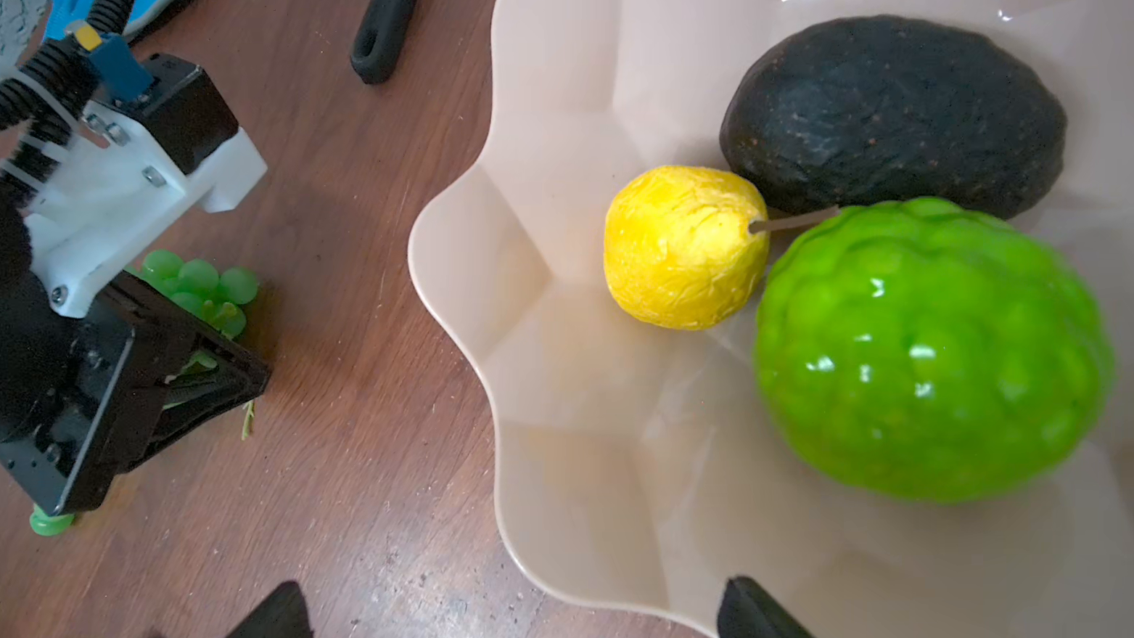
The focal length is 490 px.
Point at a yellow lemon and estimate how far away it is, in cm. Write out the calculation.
Pixel: (684, 252)
Edge pixels: (604, 242), (768, 254)
Span in the image = √((768 - 604)² + (254 - 242)²) = 164 px
Physical span ≈ 5.0 cm
Depth = focal length · physical span / span in the image = 490 · 5.0 / 164 = 14.9 cm
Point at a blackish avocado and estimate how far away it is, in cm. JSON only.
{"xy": [883, 107], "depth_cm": 13.3}
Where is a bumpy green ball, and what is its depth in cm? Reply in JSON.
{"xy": [936, 355], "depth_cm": 10.5}
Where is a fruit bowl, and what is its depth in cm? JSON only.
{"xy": [989, 609], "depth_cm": 12.2}
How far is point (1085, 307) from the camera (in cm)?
10.4
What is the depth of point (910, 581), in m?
0.134
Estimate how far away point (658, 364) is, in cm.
18.7
